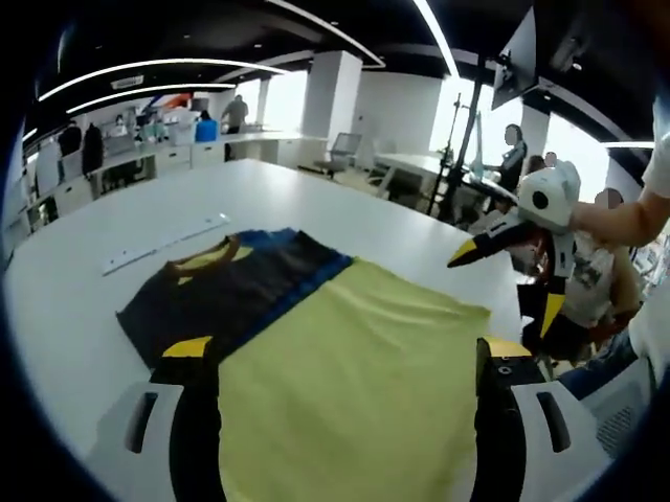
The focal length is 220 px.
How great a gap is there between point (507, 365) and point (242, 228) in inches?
17.28

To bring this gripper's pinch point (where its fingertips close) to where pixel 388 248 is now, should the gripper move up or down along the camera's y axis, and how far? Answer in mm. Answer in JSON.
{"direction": "up", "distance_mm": 48}

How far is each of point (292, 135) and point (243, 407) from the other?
3784 mm

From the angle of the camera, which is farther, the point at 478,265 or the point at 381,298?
the point at 478,265

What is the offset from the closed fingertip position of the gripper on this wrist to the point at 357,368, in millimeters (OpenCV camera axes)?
(15, 71, 73)

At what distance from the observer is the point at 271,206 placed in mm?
511

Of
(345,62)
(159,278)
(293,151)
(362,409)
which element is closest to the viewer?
(362,409)

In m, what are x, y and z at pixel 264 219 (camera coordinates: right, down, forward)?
(-0.170, -0.059, 0.447)

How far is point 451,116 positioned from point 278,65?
184.21 inches

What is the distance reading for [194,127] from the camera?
1.678m

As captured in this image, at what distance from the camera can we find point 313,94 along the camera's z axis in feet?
12.177

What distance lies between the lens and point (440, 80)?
3.347 m

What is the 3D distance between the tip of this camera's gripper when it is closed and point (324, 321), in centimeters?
12.8

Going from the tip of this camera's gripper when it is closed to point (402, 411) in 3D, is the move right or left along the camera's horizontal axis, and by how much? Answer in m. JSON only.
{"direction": "right", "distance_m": 0.056}

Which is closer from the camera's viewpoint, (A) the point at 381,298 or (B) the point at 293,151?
(A) the point at 381,298

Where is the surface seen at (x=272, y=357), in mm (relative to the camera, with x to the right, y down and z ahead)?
(-71, 109, 192)

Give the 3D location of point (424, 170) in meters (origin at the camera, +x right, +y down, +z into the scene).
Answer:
(0.736, -0.701, 1.875)

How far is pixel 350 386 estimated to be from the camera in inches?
7.04

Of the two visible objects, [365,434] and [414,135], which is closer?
[365,434]

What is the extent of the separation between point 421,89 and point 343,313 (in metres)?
5.084

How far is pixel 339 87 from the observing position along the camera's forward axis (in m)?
3.513

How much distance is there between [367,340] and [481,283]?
0.269 metres

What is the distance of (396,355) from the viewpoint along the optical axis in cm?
21.7

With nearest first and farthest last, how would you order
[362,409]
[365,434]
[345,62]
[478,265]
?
[365,434] < [362,409] < [478,265] < [345,62]

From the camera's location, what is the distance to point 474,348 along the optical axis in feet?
0.749

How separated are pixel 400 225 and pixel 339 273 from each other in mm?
269

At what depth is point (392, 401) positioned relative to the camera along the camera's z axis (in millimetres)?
168
